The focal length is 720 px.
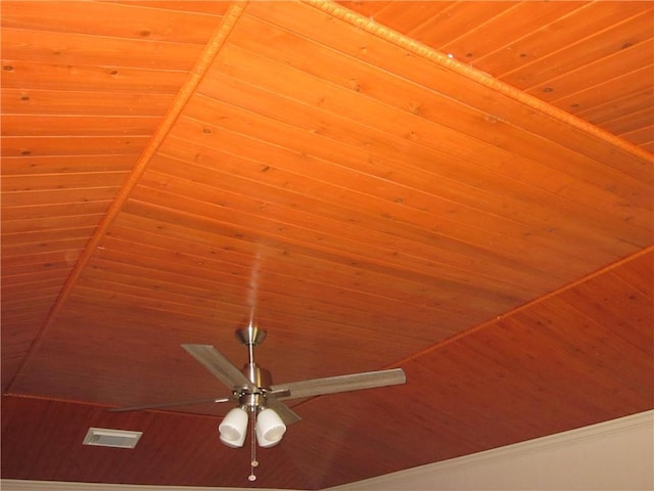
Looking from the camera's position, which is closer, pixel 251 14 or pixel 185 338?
pixel 251 14

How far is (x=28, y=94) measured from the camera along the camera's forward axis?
2.09 meters

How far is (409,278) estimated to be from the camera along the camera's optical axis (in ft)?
11.4

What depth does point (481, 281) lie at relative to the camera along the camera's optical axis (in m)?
3.54

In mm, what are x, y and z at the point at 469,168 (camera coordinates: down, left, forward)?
(-284, -525, 2670)

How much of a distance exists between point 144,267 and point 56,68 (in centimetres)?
141

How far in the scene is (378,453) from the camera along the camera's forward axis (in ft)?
20.2

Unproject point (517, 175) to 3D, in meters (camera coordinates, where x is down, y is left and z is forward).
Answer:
(-0.26, -0.72, 2.72)

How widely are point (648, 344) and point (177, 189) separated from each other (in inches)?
106

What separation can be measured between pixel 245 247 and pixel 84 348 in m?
1.56

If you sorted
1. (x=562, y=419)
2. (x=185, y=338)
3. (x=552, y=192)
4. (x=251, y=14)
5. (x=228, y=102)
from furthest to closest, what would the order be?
1. (x=562, y=419)
2. (x=185, y=338)
3. (x=552, y=192)
4. (x=228, y=102)
5. (x=251, y=14)

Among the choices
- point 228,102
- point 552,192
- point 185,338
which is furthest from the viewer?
point 185,338

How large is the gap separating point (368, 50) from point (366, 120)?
329 mm

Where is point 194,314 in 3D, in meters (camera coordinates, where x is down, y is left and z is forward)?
(0.36, 0.69, 3.79)

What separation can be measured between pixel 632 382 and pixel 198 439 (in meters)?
3.48

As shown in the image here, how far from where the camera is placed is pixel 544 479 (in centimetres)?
510

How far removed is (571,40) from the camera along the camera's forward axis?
2066mm

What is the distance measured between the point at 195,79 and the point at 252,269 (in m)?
1.32

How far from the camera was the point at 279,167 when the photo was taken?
2.62 m

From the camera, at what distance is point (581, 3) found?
1938 millimetres

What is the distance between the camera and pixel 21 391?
16.0ft

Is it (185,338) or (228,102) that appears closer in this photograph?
(228,102)

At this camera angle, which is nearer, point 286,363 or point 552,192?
point 552,192
